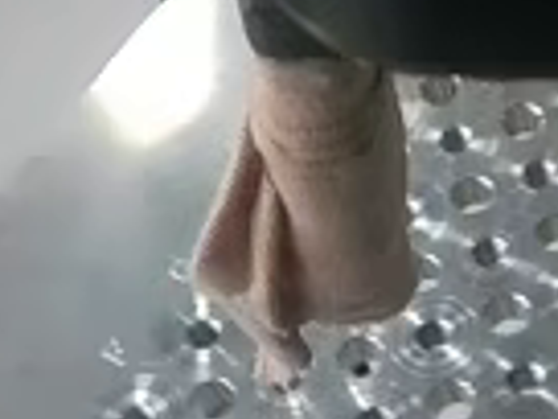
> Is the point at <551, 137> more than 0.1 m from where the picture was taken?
Yes.
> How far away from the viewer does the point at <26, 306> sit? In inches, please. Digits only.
10.2
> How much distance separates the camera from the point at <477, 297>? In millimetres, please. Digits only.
232
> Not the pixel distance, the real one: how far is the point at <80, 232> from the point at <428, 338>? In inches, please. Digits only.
3.1
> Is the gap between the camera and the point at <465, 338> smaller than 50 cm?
Yes.
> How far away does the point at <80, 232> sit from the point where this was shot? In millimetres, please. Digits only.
266
